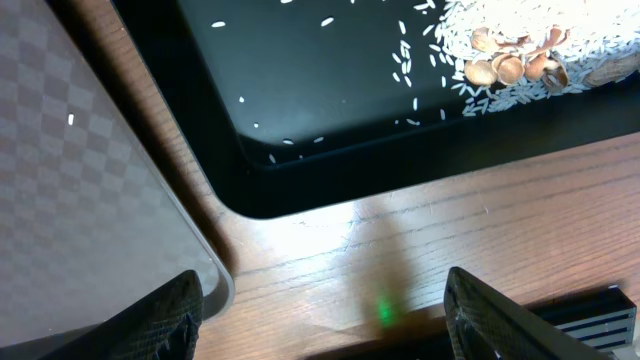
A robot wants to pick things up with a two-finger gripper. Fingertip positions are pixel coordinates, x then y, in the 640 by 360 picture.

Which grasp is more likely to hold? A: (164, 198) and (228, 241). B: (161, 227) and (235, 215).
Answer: B

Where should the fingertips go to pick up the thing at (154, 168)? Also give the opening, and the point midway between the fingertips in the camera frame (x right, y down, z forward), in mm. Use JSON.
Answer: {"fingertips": [[202, 257], [233, 236]], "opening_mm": 33, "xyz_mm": [-73, 50, 238]}

